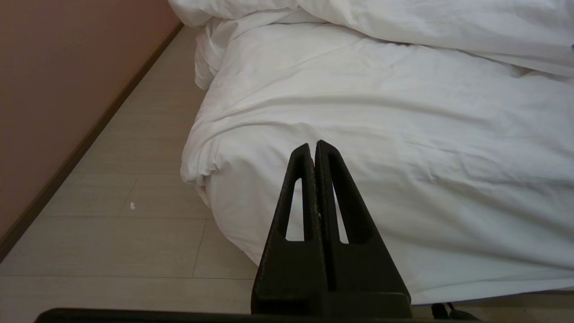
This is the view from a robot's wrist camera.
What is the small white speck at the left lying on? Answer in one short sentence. The small white speck is lying on the floor.
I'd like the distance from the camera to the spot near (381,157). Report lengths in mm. 371
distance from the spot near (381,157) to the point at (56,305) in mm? 965
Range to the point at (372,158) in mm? 373
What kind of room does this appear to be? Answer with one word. Bedroom
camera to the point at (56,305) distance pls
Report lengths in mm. 811
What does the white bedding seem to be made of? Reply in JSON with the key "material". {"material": "fabric"}
